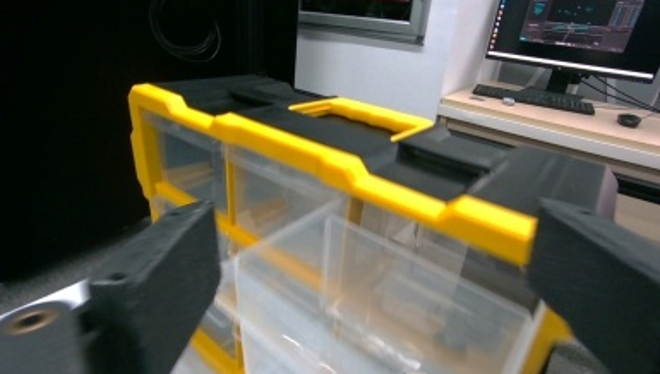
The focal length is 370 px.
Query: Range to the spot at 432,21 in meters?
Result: The depth is 1.34m.
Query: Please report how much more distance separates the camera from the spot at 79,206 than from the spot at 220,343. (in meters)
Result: Depth difference is 0.91m.
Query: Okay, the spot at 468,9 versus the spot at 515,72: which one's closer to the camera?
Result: The spot at 468,9 sits closer.
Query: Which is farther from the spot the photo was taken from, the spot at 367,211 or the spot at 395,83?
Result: I'd go with the spot at 395,83.
